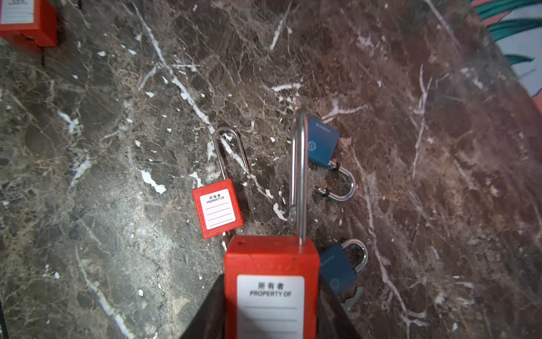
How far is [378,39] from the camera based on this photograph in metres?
0.284

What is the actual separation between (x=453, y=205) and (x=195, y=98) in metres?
0.348

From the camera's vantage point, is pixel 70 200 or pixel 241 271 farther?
pixel 70 200

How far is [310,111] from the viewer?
24.2cm

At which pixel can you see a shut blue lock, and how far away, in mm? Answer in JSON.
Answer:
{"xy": [337, 270], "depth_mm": 194}

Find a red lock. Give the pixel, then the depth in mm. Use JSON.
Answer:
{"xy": [271, 255], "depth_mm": 76}

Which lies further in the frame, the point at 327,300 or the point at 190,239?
the point at 190,239

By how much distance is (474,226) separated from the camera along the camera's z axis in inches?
9.70

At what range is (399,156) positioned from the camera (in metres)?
0.249

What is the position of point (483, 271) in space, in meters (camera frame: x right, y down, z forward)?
(0.267, 0.112, 0.236)

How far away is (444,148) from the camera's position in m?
0.263

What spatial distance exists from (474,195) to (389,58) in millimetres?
211

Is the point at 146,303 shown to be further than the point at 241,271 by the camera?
Yes

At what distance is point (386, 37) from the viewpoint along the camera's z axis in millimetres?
288

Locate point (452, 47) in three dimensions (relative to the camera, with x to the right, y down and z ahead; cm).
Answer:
(29.5, -19.1, 30.6)

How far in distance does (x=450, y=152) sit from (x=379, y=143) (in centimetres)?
10.9

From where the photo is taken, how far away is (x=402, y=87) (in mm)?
274

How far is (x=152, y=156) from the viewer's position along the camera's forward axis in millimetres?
201

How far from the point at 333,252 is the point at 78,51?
0.345m
